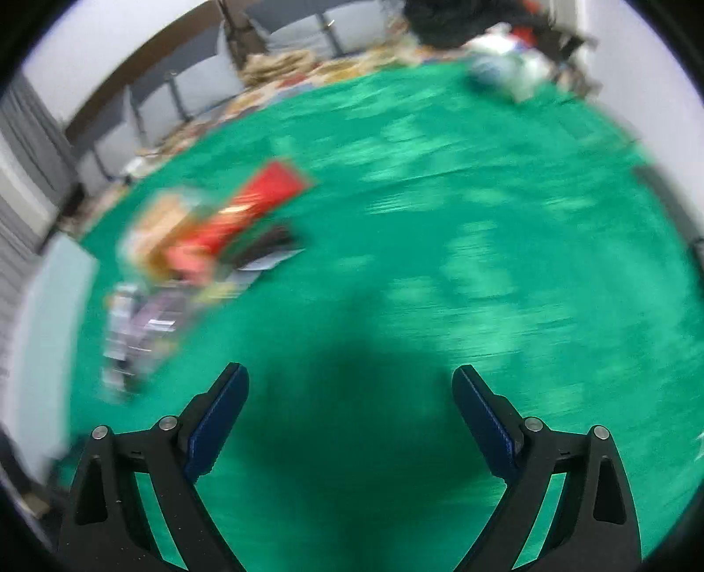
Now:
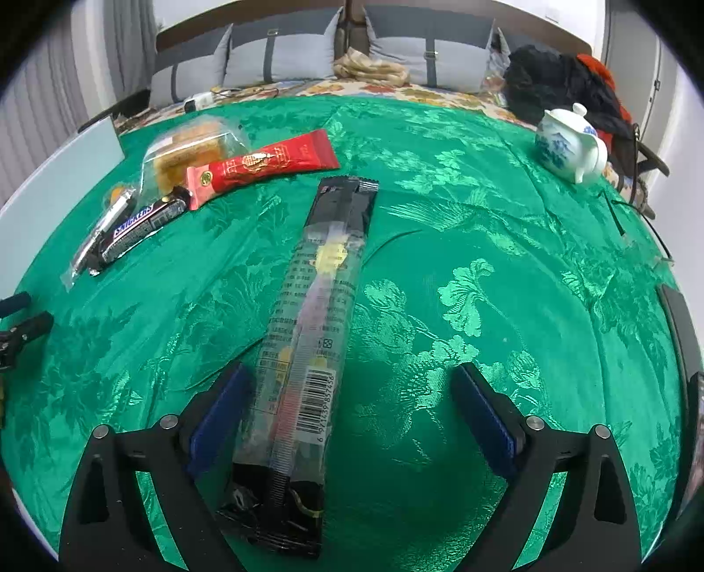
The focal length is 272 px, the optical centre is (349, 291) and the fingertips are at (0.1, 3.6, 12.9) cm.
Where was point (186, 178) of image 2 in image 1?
[177, 260]
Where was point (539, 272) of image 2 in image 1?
[525, 211]
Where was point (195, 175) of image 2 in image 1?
[184, 254]
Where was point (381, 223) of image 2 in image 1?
[370, 227]
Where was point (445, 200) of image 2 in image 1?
[416, 177]
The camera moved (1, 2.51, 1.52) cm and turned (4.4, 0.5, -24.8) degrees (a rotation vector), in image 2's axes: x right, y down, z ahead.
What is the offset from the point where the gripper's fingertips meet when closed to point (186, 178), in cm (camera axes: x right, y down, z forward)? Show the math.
In image 1: (177, 260)
Lens distortion: too large to triangulate
Depth: about 19.4 cm
Right of the camera: about -14.3 cm
Down from the camera: about -10.0 cm
From the fingertips = (right, down, depth) - fingertips = (-14.3, -10.0, 19.4) - (0.1, 3.6, 12.9) = (-14.4, -13.6, 6.5) cm
Between the fingers? no
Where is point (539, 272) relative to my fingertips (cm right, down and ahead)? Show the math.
In image 1: (525, 211)
Lens distortion: too large to triangulate
Depth: about 14.9 cm
Right of the camera: about 12.7 cm
Down from the camera: about -1.3 cm
From the fingertips = (right, down, depth) - fingertips = (12.7, -1.3, 14.9) - (0.1, 3.6, 12.9) = (12.6, -4.9, 2.0) cm
Between the fingers? no
